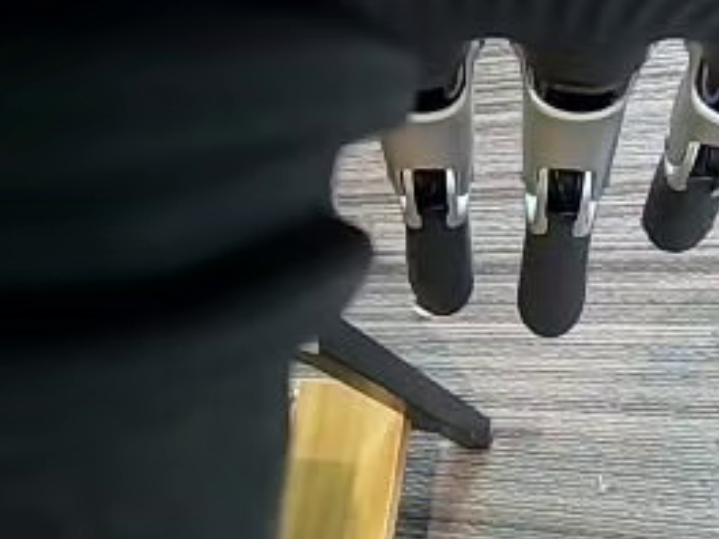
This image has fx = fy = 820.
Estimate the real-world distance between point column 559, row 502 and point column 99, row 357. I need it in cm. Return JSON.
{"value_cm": 56.5}

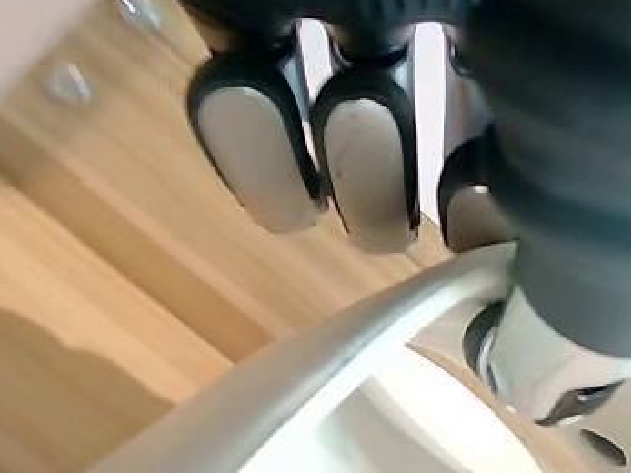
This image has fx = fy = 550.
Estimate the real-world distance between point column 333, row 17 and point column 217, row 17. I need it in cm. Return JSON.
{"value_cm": 1.7}

